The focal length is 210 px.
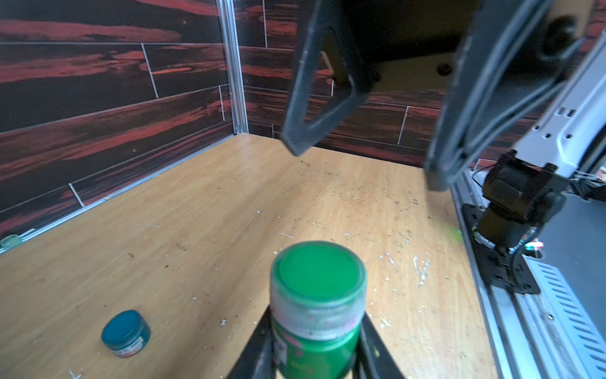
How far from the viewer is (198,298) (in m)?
0.28

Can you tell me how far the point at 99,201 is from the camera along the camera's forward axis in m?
0.46

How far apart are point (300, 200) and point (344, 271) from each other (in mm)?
404

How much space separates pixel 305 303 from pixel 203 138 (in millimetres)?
730

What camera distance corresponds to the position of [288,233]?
387 millimetres

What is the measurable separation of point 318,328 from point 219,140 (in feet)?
2.59

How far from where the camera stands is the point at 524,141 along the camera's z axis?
30.0 cm

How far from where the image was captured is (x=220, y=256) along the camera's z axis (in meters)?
0.34

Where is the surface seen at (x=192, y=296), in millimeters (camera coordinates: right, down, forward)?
(-159, 132, 285)

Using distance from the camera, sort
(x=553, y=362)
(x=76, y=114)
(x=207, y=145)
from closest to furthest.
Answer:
(x=553, y=362) → (x=76, y=114) → (x=207, y=145)

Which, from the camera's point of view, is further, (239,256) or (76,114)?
(76,114)

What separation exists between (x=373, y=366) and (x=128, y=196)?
1.836 feet

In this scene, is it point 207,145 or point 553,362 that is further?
point 207,145

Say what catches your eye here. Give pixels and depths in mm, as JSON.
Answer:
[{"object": "small green plastic paint jar", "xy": [314, 341], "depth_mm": 62}]

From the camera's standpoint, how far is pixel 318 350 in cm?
6.3

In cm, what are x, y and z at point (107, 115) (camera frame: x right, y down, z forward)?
(-41.7, -14.6, 43.4)

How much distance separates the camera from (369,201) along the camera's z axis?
1.569 feet

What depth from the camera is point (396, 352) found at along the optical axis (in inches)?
9.68
